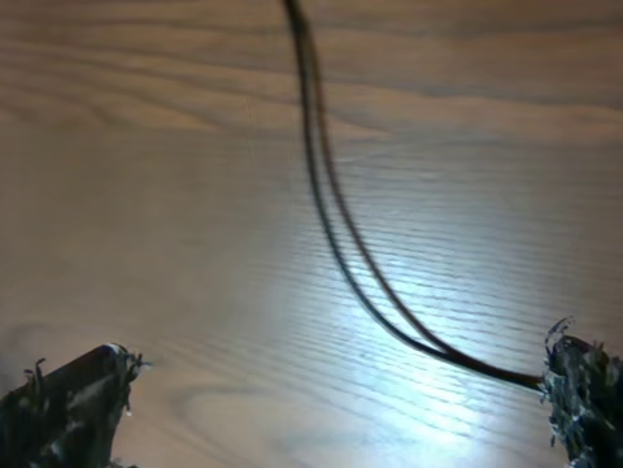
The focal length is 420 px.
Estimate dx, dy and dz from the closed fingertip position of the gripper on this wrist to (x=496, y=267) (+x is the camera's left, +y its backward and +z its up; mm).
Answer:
(-88, -110, 18)

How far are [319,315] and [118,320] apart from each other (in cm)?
18.4

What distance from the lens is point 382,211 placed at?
222 mm

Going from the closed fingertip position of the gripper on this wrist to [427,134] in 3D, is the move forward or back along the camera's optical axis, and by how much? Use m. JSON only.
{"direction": "forward", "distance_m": 0.106}

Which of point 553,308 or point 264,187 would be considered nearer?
point 553,308

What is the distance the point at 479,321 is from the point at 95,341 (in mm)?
316

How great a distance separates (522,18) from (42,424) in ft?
0.674

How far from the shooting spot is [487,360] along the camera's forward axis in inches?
8.69

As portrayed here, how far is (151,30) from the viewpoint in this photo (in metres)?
0.251

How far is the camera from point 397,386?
0.250m

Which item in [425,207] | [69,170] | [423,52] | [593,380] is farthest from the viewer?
[69,170]

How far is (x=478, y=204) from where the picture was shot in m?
0.200

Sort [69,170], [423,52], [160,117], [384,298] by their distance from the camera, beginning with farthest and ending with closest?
[69,170] > [160,117] > [384,298] > [423,52]

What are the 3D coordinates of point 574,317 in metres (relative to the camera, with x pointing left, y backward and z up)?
(-0.126, -0.196, -0.040)

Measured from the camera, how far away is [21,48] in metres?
0.303

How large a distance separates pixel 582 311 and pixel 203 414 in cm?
27.7

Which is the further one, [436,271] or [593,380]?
[436,271]

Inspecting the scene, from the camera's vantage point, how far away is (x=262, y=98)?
233 millimetres

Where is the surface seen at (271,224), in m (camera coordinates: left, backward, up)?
(0.023, -0.254, 0.006)

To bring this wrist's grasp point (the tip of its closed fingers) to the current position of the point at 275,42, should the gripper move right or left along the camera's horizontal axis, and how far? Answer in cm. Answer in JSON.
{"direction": "left", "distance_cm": 2.2}

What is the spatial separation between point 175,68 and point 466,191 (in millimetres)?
181

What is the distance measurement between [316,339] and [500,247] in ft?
0.410

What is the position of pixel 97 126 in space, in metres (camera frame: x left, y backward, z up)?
(0.146, -0.293, 0.074)

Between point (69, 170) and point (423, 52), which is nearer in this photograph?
point (423, 52)

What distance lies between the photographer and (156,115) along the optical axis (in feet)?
0.879

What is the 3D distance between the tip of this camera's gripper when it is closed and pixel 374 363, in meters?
0.167

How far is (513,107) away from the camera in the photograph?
18.1 centimetres
